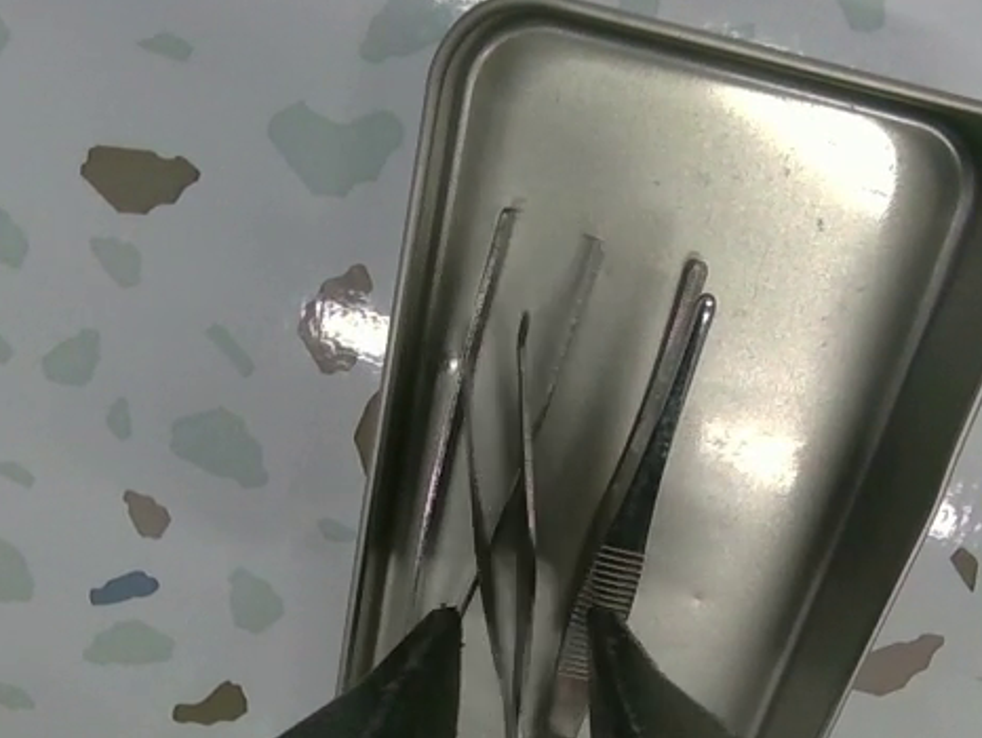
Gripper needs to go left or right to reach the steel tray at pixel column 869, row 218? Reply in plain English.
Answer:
Right for the steel tray.
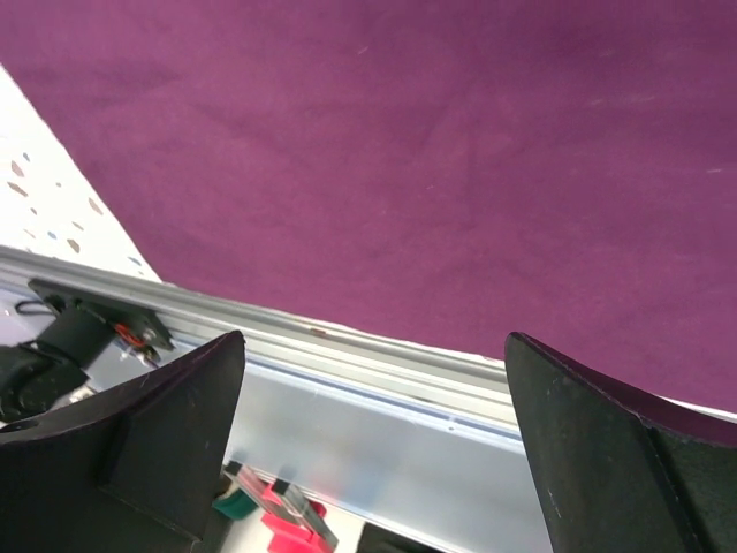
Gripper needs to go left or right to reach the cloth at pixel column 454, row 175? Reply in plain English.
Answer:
Right for the cloth at pixel column 454, row 175.
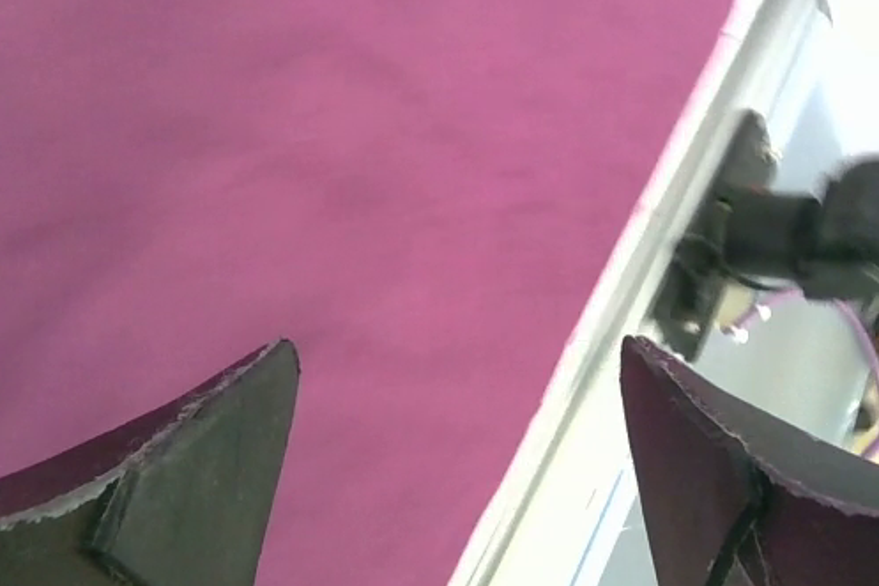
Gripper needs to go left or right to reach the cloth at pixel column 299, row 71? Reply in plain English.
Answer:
Left for the cloth at pixel column 299, row 71.
